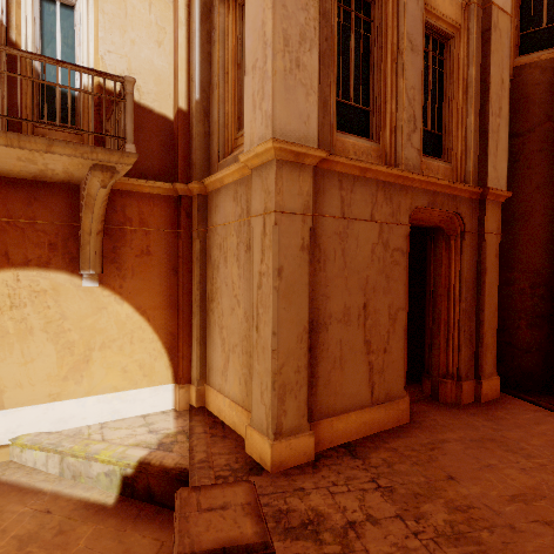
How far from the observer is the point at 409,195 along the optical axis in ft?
23.1

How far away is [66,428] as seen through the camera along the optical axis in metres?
6.77

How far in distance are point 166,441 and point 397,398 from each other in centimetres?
420

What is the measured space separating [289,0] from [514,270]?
311 inches

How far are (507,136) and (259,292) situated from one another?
7001 mm

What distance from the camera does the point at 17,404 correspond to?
252 inches

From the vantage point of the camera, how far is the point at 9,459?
6378 millimetres

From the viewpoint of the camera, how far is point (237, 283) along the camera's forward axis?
21.7 ft

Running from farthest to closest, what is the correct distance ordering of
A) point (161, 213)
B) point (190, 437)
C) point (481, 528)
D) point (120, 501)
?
point (161, 213)
point (190, 437)
point (120, 501)
point (481, 528)

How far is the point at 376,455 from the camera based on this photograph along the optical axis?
227 inches

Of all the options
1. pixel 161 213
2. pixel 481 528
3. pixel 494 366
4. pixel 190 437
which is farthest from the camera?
pixel 494 366

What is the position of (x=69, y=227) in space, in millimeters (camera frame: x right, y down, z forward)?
(-3770, -901, 6800)

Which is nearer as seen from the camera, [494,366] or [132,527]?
[132,527]

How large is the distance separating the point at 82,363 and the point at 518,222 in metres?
10.2

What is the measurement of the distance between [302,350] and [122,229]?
4.32 m

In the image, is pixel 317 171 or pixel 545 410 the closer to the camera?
pixel 317 171

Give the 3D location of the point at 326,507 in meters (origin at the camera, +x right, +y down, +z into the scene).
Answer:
(0.60, 2.77, 4.47)

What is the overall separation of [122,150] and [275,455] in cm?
487

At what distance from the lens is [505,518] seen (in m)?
4.33

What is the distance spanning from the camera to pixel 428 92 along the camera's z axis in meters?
7.95

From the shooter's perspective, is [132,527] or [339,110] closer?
[132,527]

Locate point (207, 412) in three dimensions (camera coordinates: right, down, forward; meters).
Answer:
(-1.40, 2.71, 7.44)

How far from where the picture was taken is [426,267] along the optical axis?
858 centimetres
